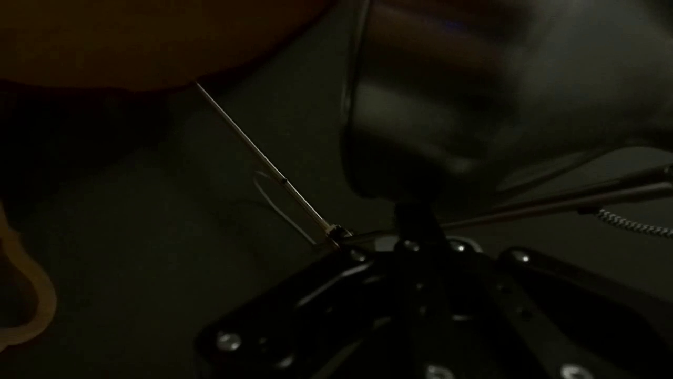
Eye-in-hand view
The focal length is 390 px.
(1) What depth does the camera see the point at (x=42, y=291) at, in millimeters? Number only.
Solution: 838
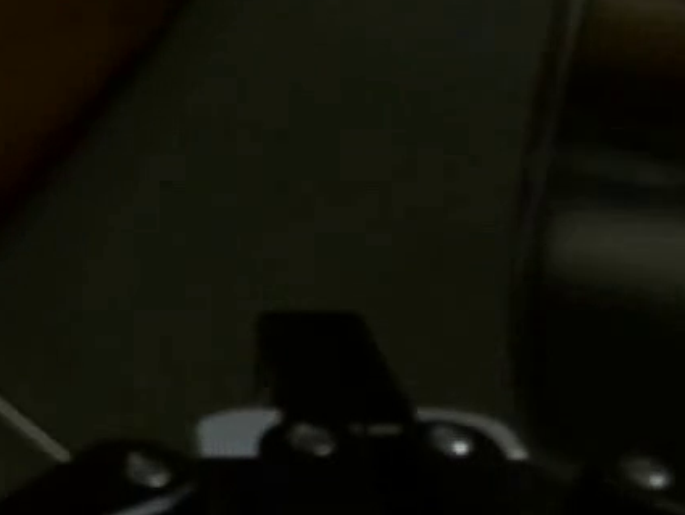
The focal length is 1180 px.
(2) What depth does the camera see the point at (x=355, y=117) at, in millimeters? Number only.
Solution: 971
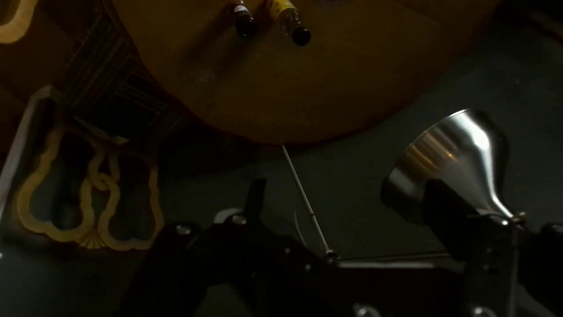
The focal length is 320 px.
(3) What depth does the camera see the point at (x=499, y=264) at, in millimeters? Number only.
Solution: 87
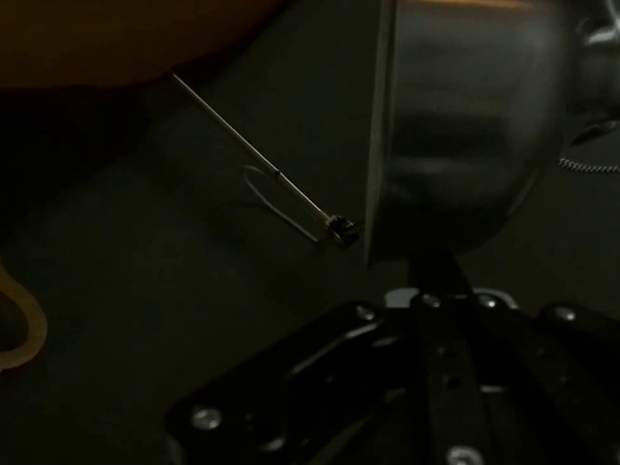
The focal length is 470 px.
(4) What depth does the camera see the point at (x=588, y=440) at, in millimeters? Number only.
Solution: 69
